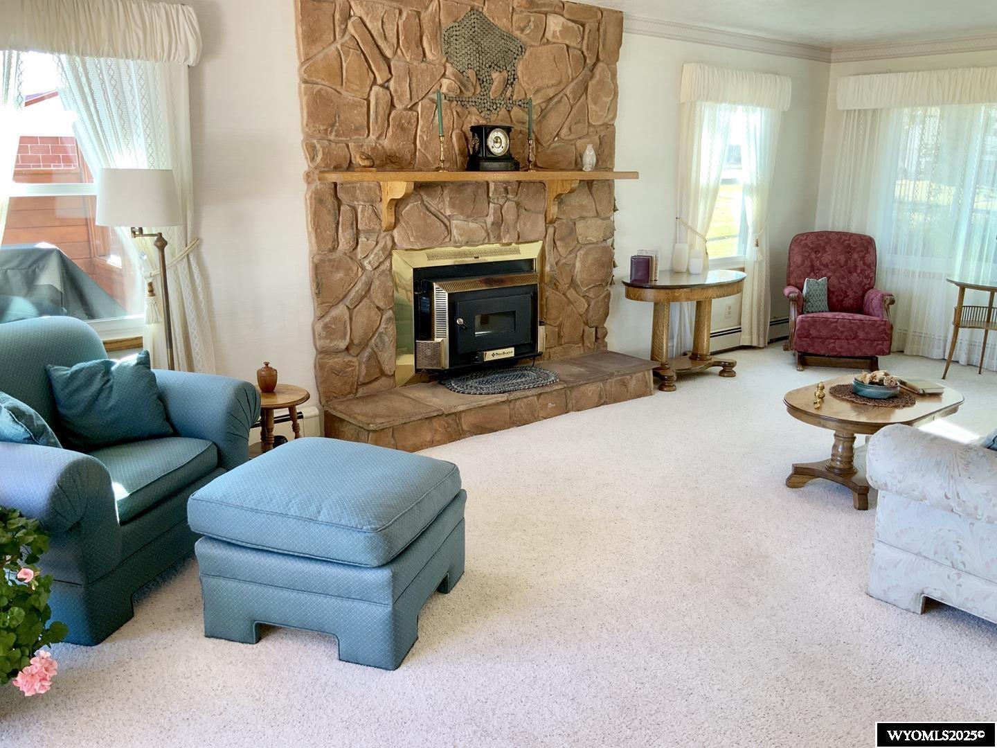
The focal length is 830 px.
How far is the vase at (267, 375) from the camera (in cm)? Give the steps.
Opposite edges: (266, 361), (266, 393)
Actual span ≈ 14.6 cm
Span in the image = 393 - 361 = 32 px
Depth = focal length · actual span / span in the image = 830 · 14.6 / 32 = 378.7 cm
